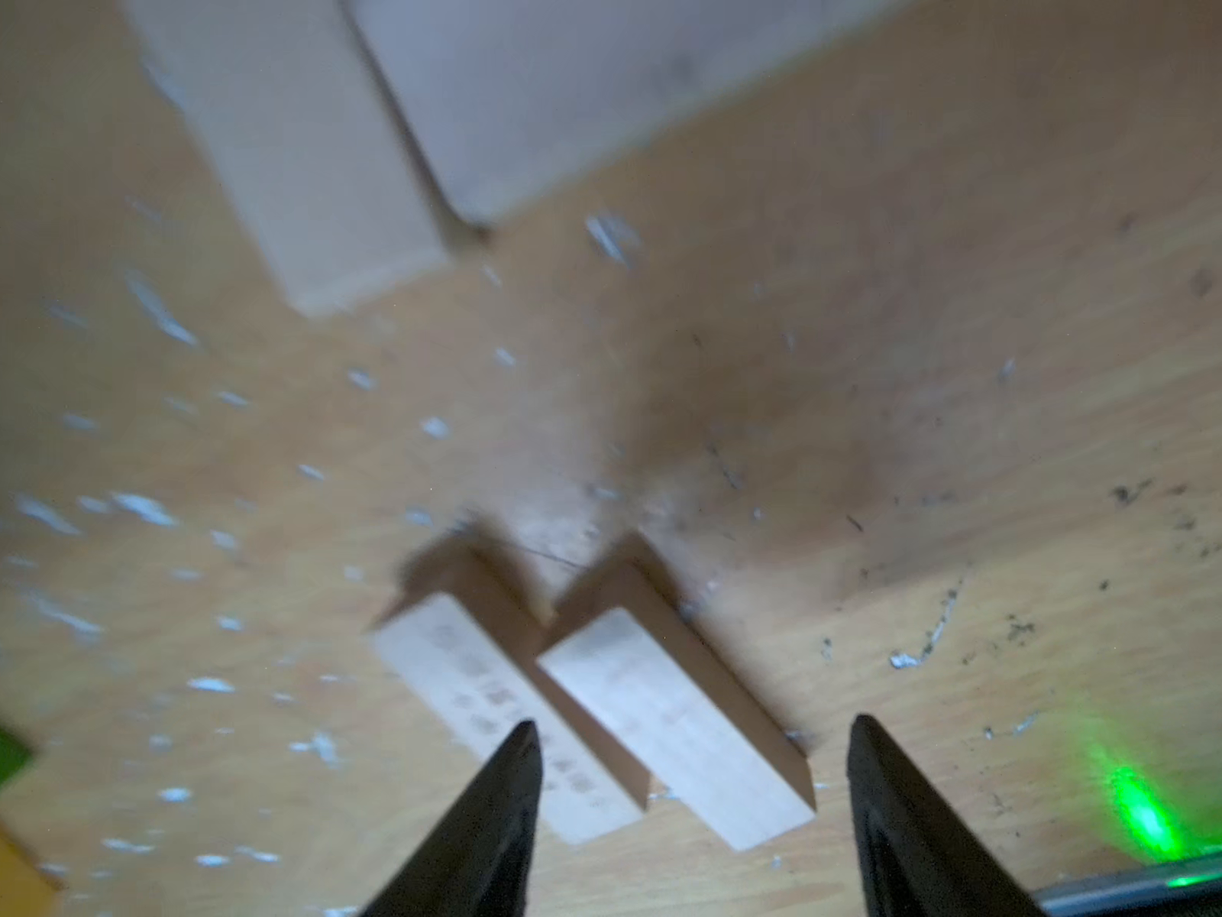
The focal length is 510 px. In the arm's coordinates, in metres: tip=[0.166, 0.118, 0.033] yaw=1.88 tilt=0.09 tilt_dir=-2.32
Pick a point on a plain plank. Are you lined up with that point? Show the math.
Plain plank: pixel (679, 737)
Going straight down, the gripper lands at: (683, 697)
Gap right in the picture ≈ 0.000 m
Gap up in the picture ≈ -0.011 m
Picture right, in the arm's axes = (cos(yaw), sin(yaw)) = (cos(1.88), sin(1.88)) = (-0.304, 0.953)
Picture up, in the arm's axes = (-sin(yaw), cos(yaw)) = (-0.953, -0.304)
Move = gap right × picture right + gap up × picture up = 0.000 × (-0.304, 0.953) + (-0.011) × (-0.953, -0.304) = (0.010, 0.003) m
Target = tip + move = (0.166, 0.118) + (0.010, 0.003) = (0.176, 0.121) m
Length of the move = √(0.010² + 0.003²) = 0.010 m
Lined up (within 0.02 m)? 0.010 < 0.02, so yes
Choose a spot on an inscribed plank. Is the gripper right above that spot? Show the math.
Inscribed plank: pixel (480, 700)
Going straight down, the gripper lands at: (683, 697)
Gap right in the picture ≈ -0.043 m
Gap up in the picture ≈ -0.004 m
Picture right, in the arm's axes = (cos(yaw), sin(yaw)) = (cos(1.88), sin(1.88)) = (-0.304, 0.953)
Picture up, in the arm's axes = (-sin(yaw), cos(yaw)) = (-0.953, -0.304)
Move = gap right × picture right + gap up × picture up = -0.043 × (-0.304, 0.953) + (-0.004) × (-0.953, -0.304) = (0.017, -0.040) m
Target = tip + move = (0.166, 0.118) + (0.017, -0.040) = (0.183, 0.078) m
Length of the move = √(0.017² + (-0.040)²) = 0.043 m
Lined up (within 0.02 m)? 0.043 ≥ 0.02, so no
